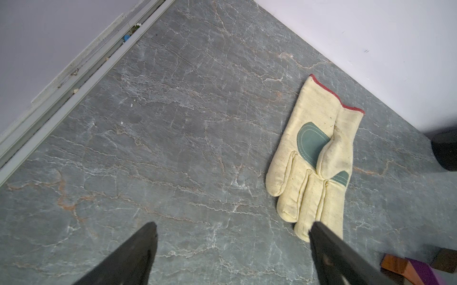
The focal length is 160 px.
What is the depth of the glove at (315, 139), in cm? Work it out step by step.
Actual span ≈ 24.7 cm
Opposite edges: (298, 236), (325, 87)
Span in pixels = √((325 − 298)² + (236 − 87)²) = 151 px
Depth = focal length × actual span / span in pixels = 160 × 24.7 / 151 = 26.2 cm
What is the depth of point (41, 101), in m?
0.210
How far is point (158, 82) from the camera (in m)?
0.219
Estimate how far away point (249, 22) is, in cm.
30.3
